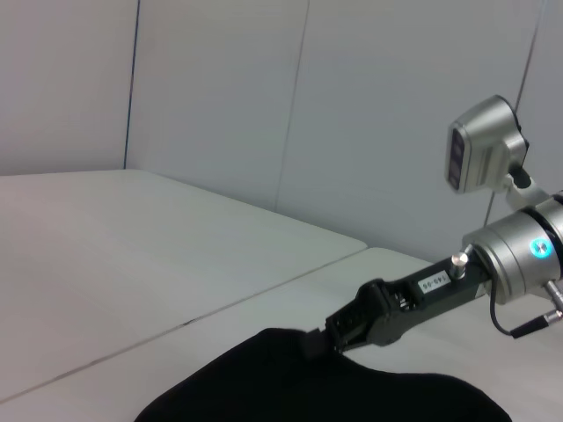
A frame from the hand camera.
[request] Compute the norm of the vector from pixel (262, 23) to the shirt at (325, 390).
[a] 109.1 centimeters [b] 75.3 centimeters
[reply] [b] 75.3 centimeters
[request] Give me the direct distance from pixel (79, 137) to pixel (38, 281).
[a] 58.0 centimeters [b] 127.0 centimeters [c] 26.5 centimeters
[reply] [a] 58.0 centimeters
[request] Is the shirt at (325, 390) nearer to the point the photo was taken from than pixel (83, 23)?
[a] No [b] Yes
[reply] [b] Yes
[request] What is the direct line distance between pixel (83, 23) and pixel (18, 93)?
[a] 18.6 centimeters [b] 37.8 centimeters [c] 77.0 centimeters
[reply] [a] 18.6 centimeters
